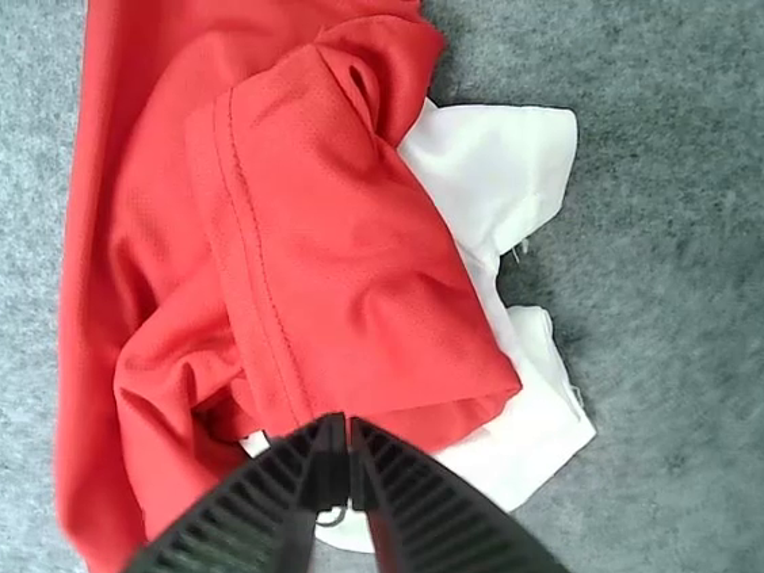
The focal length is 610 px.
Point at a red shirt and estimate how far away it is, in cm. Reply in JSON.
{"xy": [314, 271], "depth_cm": 18.7}
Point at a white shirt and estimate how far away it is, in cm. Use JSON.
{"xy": [489, 163], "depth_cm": 21.2}
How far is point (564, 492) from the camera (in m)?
0.253
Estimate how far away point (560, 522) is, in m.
0.255
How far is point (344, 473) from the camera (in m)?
0.122
